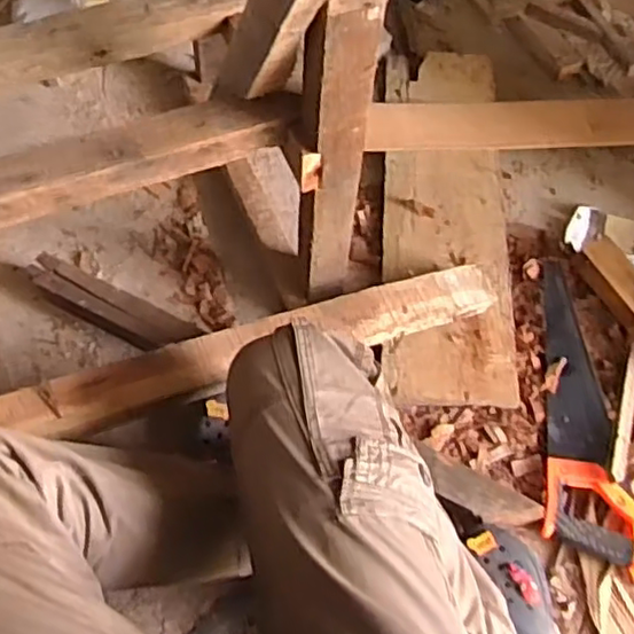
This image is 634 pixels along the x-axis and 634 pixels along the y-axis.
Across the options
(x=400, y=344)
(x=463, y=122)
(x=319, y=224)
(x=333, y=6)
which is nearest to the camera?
(x=333, y=6)

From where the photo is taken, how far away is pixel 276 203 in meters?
1.172

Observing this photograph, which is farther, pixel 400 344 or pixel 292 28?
pixel 400 344

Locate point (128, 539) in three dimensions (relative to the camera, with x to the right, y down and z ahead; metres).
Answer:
(-0.167, 0.197, 0.677)

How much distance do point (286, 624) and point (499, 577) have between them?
34.6 centimetres

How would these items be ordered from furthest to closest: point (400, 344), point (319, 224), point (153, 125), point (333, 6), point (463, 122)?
point (463, 122) > point (400, 344) > point (319, 224) > point (153, 125) > point (333, 6)

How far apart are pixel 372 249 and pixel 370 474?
0.557 meters

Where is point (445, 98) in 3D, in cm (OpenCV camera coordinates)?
(22.5, -38.4, 127.6)

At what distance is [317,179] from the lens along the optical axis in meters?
0.805

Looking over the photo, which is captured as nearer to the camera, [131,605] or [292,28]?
[292,28]

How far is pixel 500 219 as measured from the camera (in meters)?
1.140

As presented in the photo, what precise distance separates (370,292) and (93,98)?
25.48 inches

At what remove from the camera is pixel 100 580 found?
66.0cm

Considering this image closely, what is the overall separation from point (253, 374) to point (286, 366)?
0.035 m

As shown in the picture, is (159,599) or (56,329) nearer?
(159,599)

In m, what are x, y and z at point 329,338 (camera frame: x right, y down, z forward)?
(0.012, 0.020, 0.717)

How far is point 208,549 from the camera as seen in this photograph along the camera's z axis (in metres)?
0.711

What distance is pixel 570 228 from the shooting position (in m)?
1.183

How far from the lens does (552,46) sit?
1.317 meters

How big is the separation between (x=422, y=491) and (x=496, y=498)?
30.3 centimetres

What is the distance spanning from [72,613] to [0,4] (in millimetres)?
1169

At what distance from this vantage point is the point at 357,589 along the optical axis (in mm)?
568

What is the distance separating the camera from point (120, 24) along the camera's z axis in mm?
839
